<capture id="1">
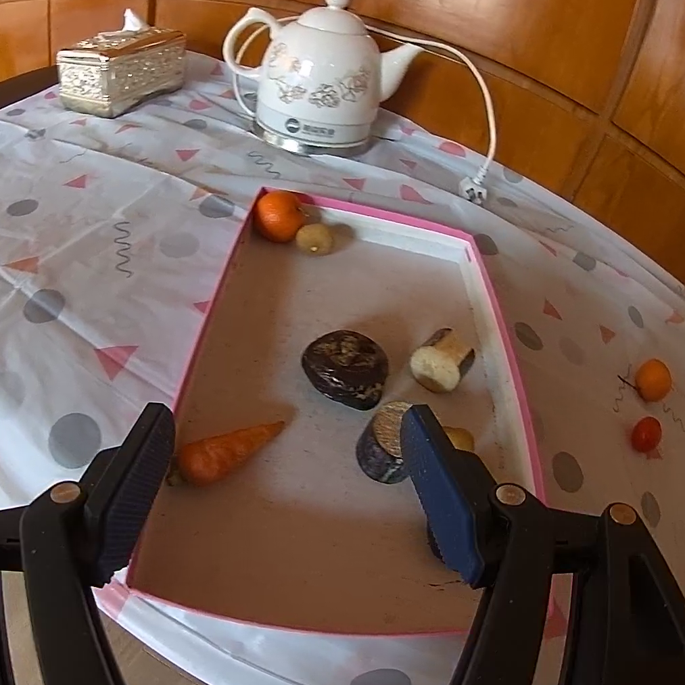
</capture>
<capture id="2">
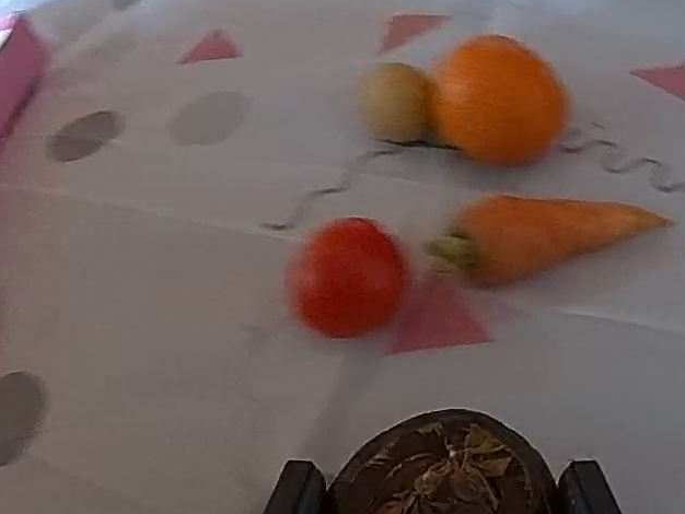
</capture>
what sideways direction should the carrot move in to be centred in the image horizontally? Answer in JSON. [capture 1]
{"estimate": "right"}
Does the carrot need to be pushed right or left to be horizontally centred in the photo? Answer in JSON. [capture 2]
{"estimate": "left"}
